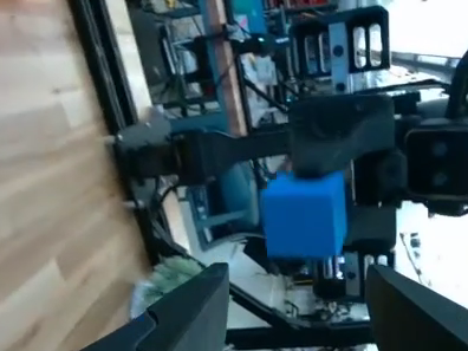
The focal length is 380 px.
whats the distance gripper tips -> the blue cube 57 millimeters
